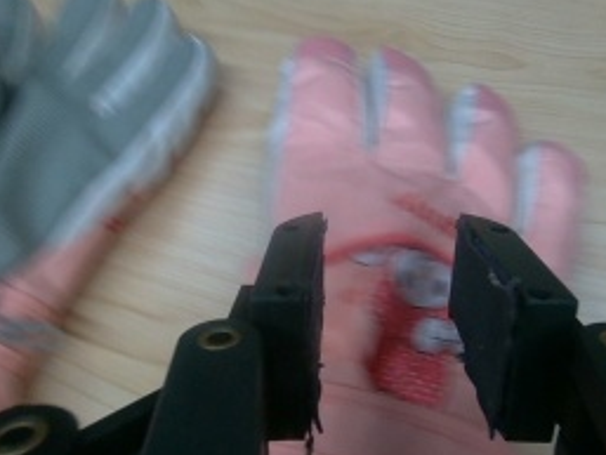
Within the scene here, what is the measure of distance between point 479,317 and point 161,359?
0.13m

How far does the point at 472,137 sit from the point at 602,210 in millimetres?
59

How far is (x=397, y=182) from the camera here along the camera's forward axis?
17.1cm

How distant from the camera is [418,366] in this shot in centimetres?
14.4

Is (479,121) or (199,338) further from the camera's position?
(479,121)

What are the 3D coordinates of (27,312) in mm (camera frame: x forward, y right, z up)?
(174, -90, -28)

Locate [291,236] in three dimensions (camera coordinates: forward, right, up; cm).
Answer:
(9.6, -0.2, -0.2)

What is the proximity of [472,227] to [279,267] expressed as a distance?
38 mm

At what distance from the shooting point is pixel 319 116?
0.611 feet

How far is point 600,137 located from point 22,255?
219 millimetres

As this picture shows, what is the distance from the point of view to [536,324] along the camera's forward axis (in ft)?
0.23

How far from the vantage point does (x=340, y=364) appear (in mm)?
148

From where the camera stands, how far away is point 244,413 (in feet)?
0.18

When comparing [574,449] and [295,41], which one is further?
[295,41]

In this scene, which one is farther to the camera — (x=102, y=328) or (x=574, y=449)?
(x=102, y=328)

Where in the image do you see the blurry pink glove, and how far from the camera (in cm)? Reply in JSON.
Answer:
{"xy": [430, 307], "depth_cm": 15.3}

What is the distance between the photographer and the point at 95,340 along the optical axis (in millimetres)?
188

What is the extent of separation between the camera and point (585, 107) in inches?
8.19
